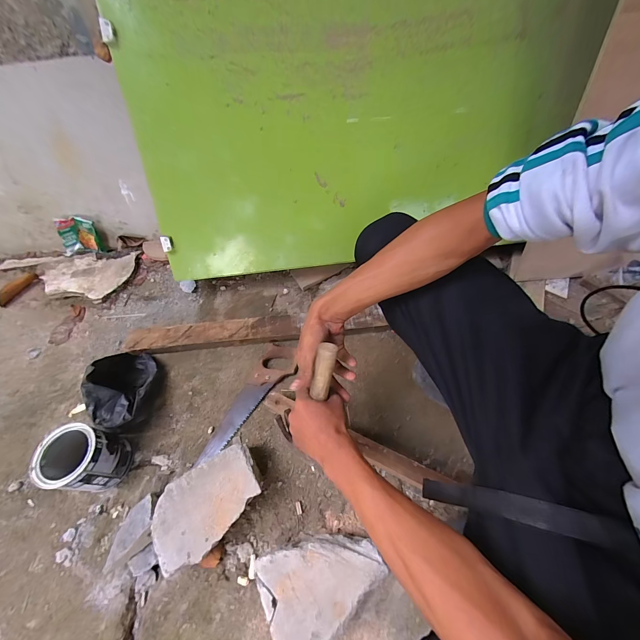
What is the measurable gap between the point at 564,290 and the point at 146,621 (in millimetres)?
1207

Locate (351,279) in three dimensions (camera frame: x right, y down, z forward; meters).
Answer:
(0.046, -0.058, 0.423)

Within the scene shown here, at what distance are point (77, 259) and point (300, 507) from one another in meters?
0.997

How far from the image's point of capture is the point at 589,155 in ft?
0.813

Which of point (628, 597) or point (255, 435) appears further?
point (255, 435)

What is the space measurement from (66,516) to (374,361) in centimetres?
72.9

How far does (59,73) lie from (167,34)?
348mm

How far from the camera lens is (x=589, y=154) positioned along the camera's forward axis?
0.251 metres

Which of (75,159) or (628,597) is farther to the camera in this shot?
(75,159)

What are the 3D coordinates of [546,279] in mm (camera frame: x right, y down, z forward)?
(644, -115, 830)

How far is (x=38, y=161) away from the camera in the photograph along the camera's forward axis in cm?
81.3

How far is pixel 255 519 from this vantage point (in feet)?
1.902

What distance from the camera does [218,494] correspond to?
53.5 cm

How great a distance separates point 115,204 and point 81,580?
0.924m

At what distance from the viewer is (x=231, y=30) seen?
0.589 m

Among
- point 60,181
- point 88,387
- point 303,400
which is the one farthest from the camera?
point 60,181

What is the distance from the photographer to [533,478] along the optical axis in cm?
30.2

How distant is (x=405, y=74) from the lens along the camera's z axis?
26.18 inches

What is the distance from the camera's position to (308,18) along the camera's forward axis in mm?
606

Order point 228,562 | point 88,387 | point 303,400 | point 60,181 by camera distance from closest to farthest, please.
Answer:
point 303,400, point 228,562, point 88,387, point 60,181

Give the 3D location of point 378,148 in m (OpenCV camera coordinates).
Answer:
(0.144, -0.426, 0.724)

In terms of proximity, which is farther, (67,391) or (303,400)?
(67,391)

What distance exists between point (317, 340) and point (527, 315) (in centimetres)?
29.5
